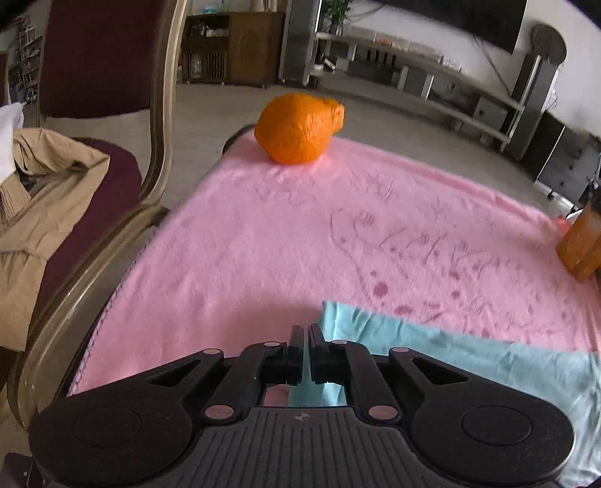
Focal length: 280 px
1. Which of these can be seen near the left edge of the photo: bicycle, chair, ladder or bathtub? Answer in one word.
Chair
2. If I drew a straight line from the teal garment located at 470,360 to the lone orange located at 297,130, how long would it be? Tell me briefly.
About 29.2 cm apart.
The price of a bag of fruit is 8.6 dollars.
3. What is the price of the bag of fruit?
The bag of fruit costs 8.6 dollars.
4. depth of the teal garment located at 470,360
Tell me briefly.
Roughly 19.2 cm.
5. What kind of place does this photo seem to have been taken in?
Indoors, in a living area
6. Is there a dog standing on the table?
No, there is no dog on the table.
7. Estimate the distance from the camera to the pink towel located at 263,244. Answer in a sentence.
I'd say 25.4 cm.
